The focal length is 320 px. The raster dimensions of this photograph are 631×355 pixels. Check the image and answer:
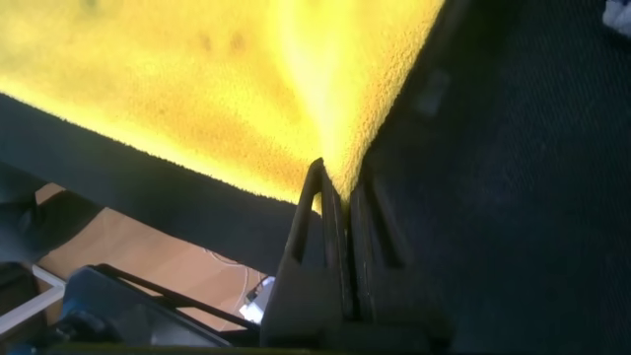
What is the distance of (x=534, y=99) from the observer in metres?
0.17

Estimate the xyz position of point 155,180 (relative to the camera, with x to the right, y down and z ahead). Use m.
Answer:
(-0.151, 0.000, 0.305)

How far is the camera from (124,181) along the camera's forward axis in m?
0.32

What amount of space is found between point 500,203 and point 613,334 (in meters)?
0.10

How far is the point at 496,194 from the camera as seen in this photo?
19.2 centimetres

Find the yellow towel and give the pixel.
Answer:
[227, 89]

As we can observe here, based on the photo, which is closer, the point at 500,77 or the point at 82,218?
the point at 500,77

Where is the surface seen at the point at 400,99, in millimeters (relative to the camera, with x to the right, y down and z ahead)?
(54, -50, 197)

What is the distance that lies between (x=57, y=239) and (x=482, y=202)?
46.59 inches

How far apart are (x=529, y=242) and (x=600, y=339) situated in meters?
0.08

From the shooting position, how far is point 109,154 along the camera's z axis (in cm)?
31.5

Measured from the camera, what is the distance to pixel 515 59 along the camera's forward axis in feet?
0.55

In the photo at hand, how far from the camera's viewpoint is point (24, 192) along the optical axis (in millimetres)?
849

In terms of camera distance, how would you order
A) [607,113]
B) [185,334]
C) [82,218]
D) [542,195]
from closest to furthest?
[607,113] → [542,195] → [185,334] → [82,218]

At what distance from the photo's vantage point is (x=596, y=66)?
156 mm

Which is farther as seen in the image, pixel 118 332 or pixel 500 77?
pixel 118 332

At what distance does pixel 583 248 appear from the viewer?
0.18m

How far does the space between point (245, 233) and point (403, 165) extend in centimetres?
14.9
